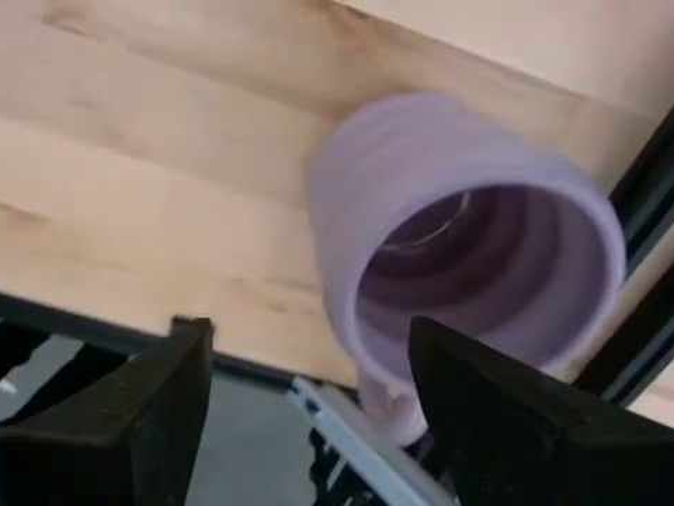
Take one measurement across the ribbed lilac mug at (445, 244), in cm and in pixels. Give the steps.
True span ~ 7.5 cm
Edges: (325, 305), (583, 176)
Span in the image = sqrt((583 - 325)**2 + (305 - 176)**2) = 288 px
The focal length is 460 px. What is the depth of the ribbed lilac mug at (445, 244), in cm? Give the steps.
Depth = focal length * true span / span in the image = 460 * 7.5 / 288 = 12.0 cm
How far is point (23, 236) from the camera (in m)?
0.238
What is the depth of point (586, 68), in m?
0.194
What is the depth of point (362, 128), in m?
0.180
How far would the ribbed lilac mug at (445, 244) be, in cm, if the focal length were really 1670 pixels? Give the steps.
Depth = focal length * true span / span in the image = 1670 * 7.5 / 288 = 43.5 cm
